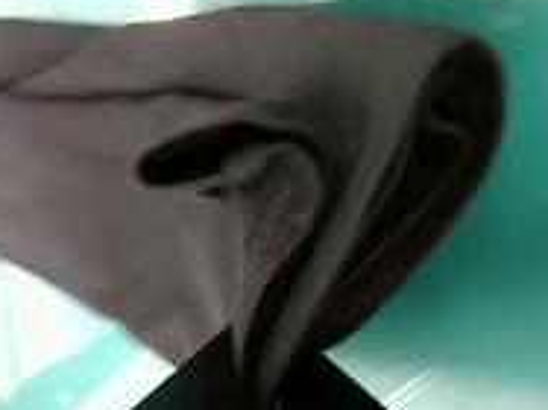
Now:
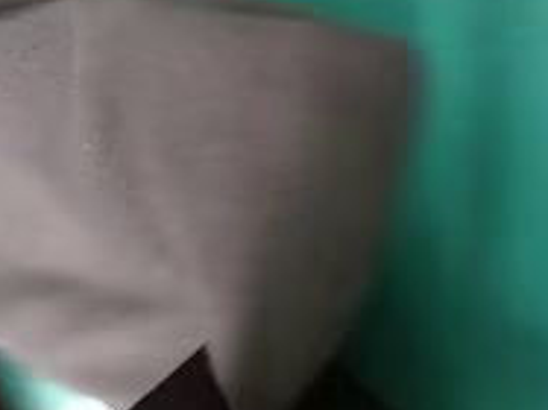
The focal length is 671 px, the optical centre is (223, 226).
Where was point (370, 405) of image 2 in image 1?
on the gripper
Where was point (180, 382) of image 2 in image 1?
on the gripper
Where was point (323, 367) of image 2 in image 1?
on the gripper
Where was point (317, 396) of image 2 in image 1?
on the gripper
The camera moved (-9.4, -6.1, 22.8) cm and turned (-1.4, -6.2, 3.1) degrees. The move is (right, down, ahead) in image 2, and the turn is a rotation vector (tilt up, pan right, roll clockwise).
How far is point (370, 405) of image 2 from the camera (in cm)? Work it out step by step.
Same point in image 1: it moves with the camera, so can't triangulate
Depth: about 11.4 cm
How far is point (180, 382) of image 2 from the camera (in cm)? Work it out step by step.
Same point in image 1: it moves with the camera, so can't triangulate
Depth: about 12.6 cm
